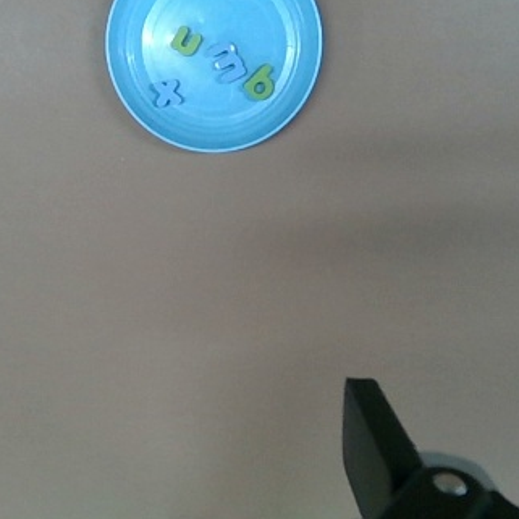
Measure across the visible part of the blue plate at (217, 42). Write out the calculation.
Physical size ~ 20.0 cm
Edge pixels: (105, 42), (322, 42)
Apparent size = 322 - 105 = 217 px
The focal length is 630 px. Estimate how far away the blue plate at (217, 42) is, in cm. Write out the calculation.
Distance from the camera = focal length * physical size / apparent size = 630 * 20.0 / 217 = 58.1 cm
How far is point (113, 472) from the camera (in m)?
0.675
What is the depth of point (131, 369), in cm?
65.5
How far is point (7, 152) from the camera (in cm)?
62.2
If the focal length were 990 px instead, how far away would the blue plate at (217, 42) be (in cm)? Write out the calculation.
Distance from the camera = focal length * physical size / apparent size = 990 * 20.0 / 217 = 91.2 cm
